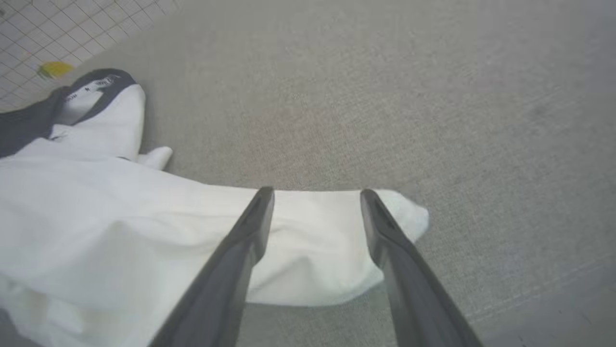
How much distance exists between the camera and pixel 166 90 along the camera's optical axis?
242mm

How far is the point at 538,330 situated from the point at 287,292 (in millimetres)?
130

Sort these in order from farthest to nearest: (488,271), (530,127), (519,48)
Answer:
(519,48) → (530,127) → (488,271)

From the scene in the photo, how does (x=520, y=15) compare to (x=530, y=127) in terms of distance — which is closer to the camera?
(x=530, y=127)

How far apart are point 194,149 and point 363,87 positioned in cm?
14.8

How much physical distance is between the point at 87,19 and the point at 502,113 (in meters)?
1.05

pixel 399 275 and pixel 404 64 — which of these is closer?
pixel 399 275

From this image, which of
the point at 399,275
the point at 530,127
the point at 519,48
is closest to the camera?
the point at 399,275

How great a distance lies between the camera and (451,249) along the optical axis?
137 millimetres

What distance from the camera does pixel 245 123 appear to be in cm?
19.8

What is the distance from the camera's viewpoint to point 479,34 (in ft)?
0.61

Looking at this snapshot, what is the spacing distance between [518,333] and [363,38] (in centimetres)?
22.9

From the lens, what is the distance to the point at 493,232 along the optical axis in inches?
5.30

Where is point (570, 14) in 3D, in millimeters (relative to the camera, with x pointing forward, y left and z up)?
(176, -209, 126)

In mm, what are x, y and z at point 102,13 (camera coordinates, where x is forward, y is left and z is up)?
(684, 627, 480)

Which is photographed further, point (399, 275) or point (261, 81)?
point (261, 81)

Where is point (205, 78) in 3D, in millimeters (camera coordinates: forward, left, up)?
(234, 103, 92)

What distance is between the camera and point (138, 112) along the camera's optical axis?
0.699 feet

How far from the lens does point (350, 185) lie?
0.16 meters

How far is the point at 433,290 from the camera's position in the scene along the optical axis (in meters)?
0.06

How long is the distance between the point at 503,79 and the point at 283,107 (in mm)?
164

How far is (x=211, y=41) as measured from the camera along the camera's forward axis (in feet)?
0.85

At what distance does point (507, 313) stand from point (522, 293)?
0.01m
